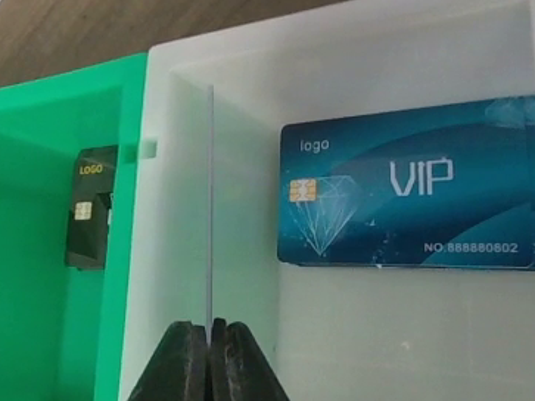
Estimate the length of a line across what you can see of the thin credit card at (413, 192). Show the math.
Real size ≈ 5.3 cm
Opposite edges: (413, 109), (413, 266)
Apparent size = 266 - 109 = 157 px
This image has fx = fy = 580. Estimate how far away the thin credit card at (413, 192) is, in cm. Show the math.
Distance = focal length × real size / apparent size = 580 × 5.3 / 157 = 19.6 cm
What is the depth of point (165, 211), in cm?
17.4
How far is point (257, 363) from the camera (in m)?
0.076
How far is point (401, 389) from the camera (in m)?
0.191
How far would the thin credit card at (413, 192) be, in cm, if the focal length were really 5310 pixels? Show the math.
Distance = focal length × real size / apparent size = 5310 × 5.3 / 157 = 179.3 cm
